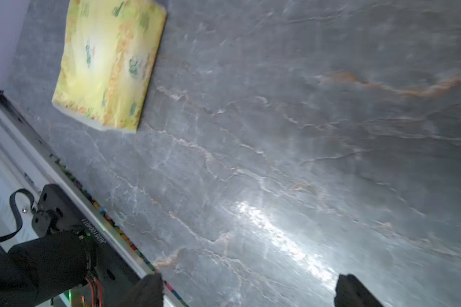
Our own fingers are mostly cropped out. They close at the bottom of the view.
- forward gripper travel left to the yellow-green tissue pack near x=116, y=18: 18.5 centimetres
- the yellow-green tissue pack near x=116, y=18 left/right from fingers: 12.2 centimetres left
